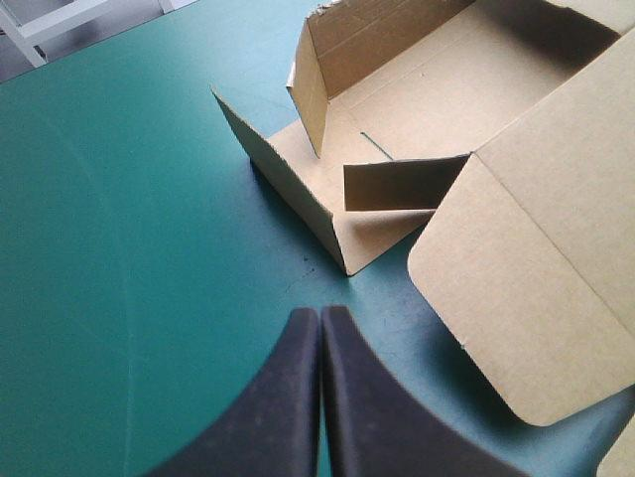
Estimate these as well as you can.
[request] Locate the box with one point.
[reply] (398, 109)
